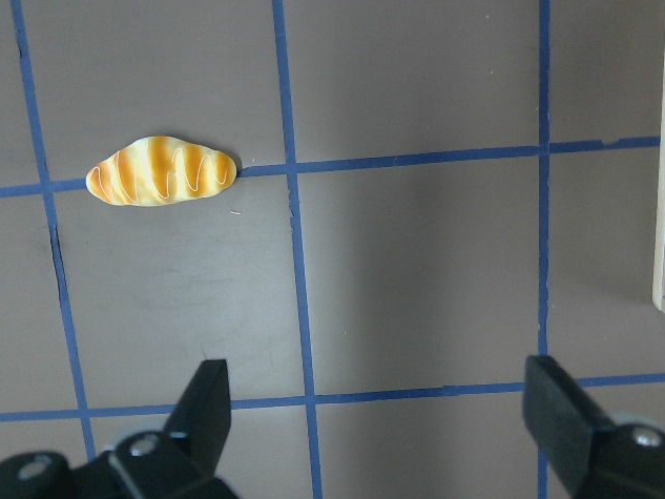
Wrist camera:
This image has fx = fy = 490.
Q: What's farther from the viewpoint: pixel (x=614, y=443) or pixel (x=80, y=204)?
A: Pixel (x=80, y=204).
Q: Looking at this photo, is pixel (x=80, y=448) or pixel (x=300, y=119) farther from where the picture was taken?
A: Pixel (x=80, y=448).
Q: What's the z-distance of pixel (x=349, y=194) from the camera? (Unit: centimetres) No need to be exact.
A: Around 48 centimeters.
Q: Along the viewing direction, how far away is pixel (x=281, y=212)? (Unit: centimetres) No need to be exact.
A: Around 48 centimeters.
